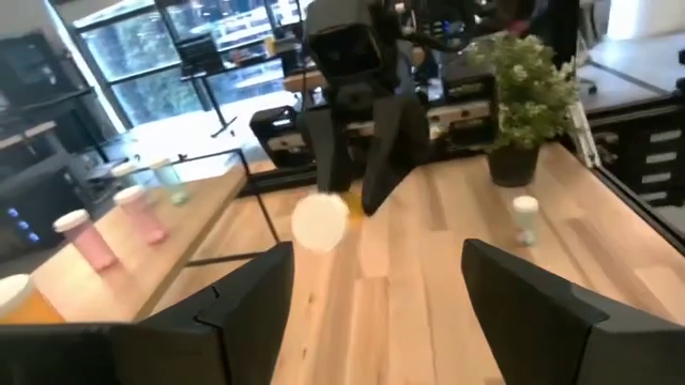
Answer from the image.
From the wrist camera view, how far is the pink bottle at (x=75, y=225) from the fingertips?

34.5 centimeters

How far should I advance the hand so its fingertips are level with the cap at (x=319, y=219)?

4.7 centimeters

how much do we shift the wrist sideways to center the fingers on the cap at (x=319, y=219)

2.2 centimeters left

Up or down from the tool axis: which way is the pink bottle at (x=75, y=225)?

down

